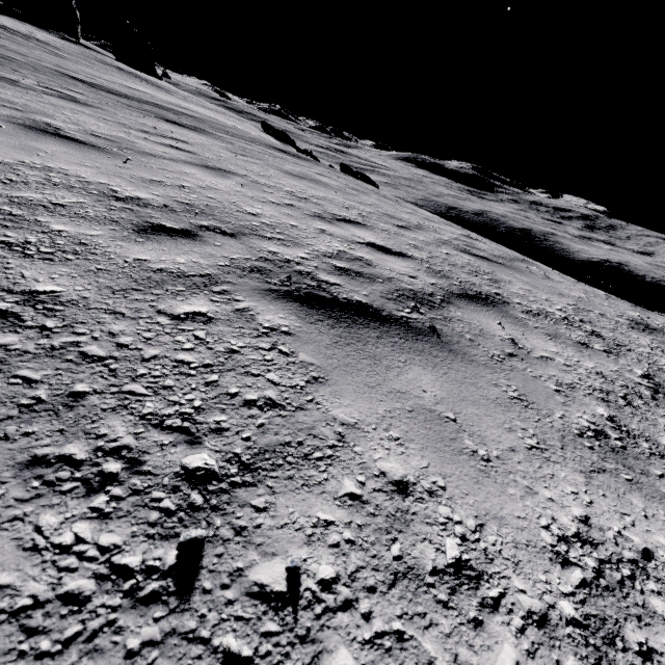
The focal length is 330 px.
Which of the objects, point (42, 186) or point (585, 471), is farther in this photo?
point (42, 186)

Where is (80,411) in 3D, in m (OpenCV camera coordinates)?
(-0.74, 0.23, 0.98)

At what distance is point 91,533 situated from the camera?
0.74m

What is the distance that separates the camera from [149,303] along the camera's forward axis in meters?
1.53

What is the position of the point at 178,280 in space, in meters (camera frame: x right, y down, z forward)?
(-0.83, -0.28, 1.80)

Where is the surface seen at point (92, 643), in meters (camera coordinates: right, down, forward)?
(-0.43, 0.56, 0.60)

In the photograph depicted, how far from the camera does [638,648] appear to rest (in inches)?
34.6

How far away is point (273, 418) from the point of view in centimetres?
118

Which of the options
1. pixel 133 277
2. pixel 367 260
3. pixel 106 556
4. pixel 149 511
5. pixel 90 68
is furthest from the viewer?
pixel 90 68

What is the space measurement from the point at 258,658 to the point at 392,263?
10.4 feet

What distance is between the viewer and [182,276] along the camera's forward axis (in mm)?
1842

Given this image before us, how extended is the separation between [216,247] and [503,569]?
7.53 feet

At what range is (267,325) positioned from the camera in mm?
1677

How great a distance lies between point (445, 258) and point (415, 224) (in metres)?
2.03

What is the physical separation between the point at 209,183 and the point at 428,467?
4037mm

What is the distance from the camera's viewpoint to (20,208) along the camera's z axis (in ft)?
6.43

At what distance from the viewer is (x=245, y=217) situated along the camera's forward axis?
10.5 feet

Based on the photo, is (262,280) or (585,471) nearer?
(585,471)

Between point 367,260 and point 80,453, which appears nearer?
point 80,453

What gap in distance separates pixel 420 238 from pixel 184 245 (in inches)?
152

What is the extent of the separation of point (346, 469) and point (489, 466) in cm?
61

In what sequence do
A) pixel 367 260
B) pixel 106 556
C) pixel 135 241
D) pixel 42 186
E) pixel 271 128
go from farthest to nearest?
pixel 271 128
pixel 367 260
pixel 42 186
pixel 135 241
pixel 106 556

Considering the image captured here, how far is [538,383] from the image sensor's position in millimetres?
2041
